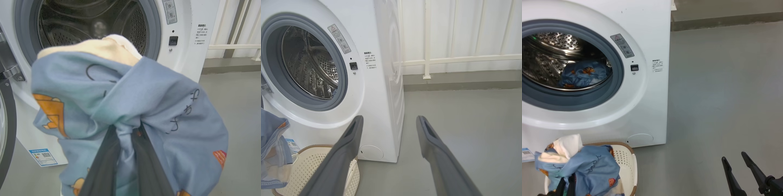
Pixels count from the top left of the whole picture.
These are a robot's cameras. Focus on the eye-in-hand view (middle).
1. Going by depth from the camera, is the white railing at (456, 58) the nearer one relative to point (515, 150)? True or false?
False
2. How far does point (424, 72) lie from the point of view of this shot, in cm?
115.5 cm
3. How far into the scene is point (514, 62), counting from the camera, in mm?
1085 mm
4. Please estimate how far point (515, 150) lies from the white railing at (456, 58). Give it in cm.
69.6 cm
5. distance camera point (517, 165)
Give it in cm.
50.2 cm
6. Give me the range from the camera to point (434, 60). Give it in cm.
104.5 cm
